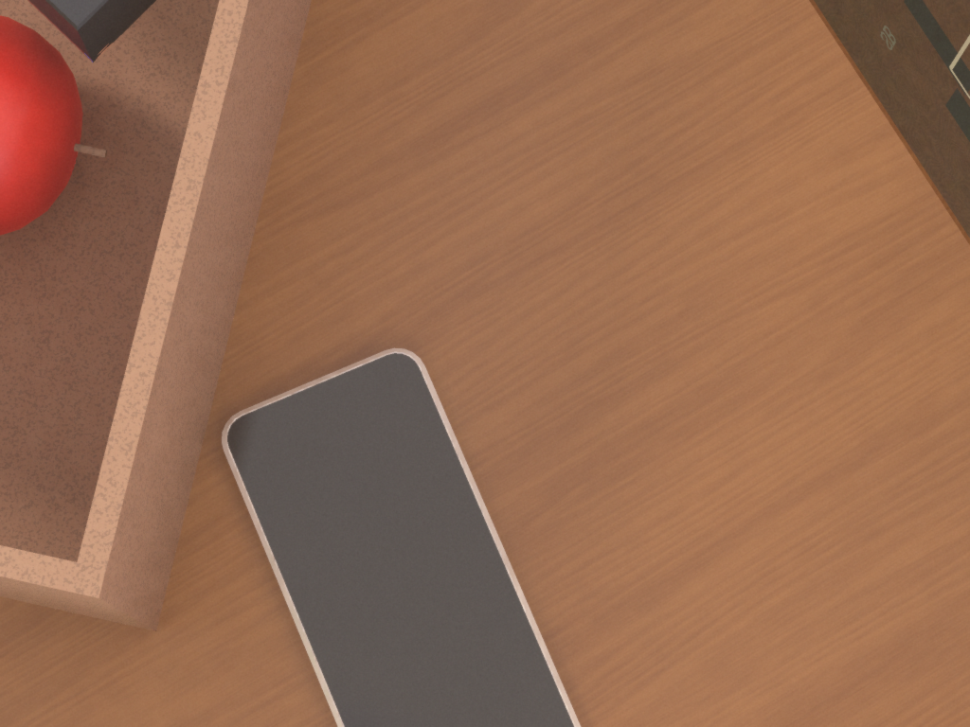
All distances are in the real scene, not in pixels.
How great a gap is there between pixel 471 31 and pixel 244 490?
174mm

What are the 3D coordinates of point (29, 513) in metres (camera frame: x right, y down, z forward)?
(-0.147, 0.049, 0.775)

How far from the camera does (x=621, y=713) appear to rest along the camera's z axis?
0.77 meters

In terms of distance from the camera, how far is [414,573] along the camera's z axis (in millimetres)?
767

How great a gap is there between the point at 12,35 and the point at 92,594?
192mm

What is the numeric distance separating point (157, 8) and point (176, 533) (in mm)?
179

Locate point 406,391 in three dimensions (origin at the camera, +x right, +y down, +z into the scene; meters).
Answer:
(-0.025, 0.009, 0.778)

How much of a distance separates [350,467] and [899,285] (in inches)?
7.53

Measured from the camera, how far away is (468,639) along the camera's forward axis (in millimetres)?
763

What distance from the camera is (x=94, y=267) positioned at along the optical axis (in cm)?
79.0

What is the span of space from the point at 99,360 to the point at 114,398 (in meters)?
0.01

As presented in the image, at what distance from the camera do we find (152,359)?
2.184ft

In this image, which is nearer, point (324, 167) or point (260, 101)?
point (260, 101)

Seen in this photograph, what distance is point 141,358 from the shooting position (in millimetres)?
666

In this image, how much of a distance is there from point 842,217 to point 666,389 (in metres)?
0.08

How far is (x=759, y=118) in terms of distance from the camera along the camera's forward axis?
804mm

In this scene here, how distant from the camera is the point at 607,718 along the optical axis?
767 millimetres

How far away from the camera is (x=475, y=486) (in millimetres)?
773

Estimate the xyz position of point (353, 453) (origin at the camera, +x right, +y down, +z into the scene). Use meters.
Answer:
(-0.042, 0.029, 0.774)
